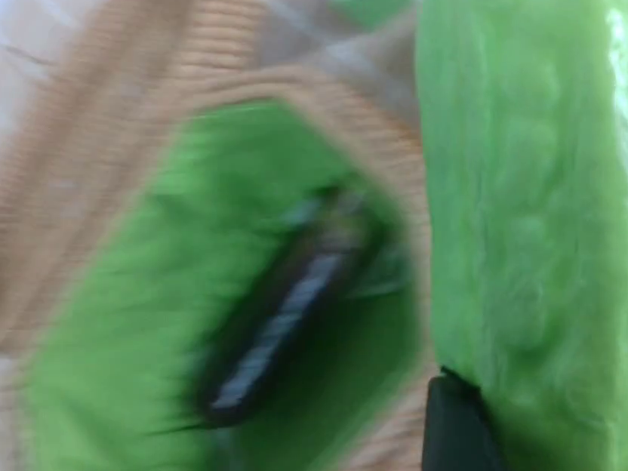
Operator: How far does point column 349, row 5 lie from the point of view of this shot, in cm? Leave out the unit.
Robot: 36.3
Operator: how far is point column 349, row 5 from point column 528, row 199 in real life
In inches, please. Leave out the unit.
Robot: 11.8
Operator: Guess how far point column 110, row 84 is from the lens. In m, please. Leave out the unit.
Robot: 0.464
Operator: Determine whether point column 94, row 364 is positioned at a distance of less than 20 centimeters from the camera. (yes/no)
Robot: no
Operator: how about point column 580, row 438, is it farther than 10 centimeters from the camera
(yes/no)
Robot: no
